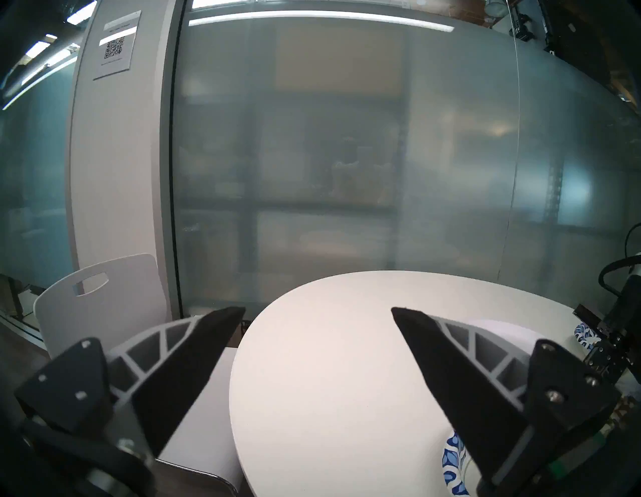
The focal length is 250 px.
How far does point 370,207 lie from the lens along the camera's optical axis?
35.56 inches

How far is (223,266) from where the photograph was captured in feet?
3.21

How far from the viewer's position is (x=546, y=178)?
2.754 feet

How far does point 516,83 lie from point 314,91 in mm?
795

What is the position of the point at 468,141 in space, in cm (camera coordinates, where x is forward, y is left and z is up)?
(83.2, -55.1, 38.7)

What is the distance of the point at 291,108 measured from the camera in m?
0.83

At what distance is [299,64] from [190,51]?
1.417 ft

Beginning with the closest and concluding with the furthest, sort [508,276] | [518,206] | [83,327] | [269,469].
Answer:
[269,469] → [83,327] → [518,206] → [508,276]

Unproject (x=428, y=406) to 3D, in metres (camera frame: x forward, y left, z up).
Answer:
(0.299, -0.148, -0.215)

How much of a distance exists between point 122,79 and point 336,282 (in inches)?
43.83

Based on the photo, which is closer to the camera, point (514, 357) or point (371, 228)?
point (514, 357)

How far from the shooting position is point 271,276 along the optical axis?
3.219 ft

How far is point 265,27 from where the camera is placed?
0.77 metres

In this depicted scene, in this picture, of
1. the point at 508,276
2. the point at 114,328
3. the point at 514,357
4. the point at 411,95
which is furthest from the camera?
the point at 508,276

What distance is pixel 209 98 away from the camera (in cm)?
83.0

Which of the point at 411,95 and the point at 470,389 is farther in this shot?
the point at 411,95

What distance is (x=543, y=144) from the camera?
809 millimetres

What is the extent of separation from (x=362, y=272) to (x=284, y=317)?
0.39m

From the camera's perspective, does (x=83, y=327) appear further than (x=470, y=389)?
Yes

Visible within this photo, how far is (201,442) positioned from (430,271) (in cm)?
91.0

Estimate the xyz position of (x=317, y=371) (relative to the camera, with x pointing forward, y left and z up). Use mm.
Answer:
(365, 2, -192)

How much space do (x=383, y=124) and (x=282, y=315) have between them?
730 millimetres

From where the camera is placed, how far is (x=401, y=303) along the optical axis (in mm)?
611
